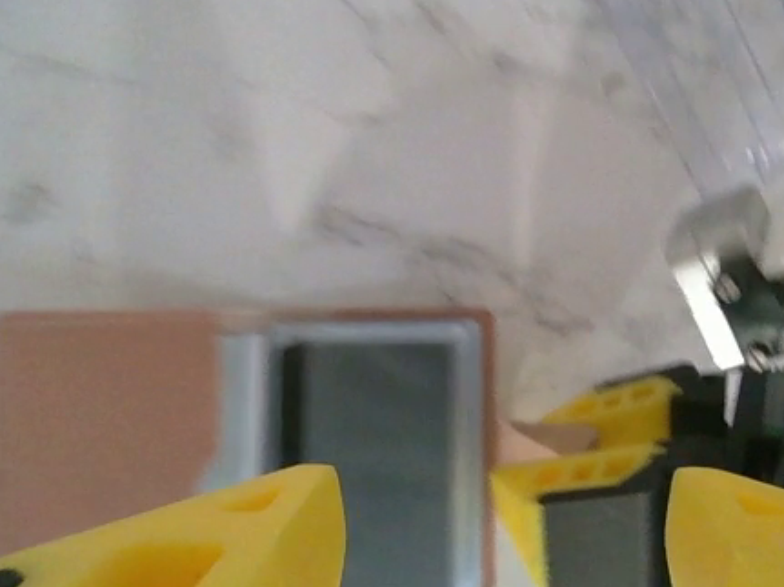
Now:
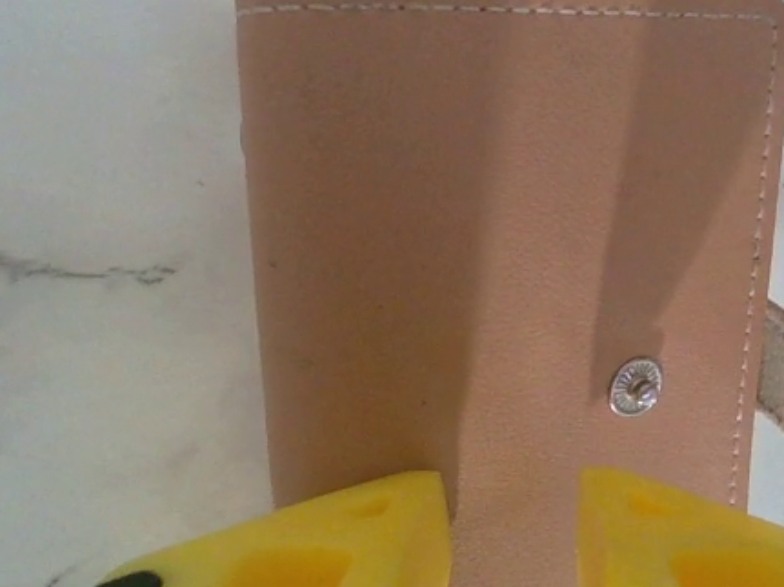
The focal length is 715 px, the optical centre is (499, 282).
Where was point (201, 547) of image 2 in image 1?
on the gripper
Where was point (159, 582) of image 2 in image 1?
on the gripper
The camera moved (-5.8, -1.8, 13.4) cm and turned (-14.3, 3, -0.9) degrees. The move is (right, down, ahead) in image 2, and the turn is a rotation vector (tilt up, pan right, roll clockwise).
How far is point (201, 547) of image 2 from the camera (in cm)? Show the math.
In image 1: it moves with the camera, so can't triangulate
Estimated depth: about 6.9 cm
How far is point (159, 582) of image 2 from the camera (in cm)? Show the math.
In image 1: it moves with the camera, so can't triangulate
Estimated depth: about 6.4 cm
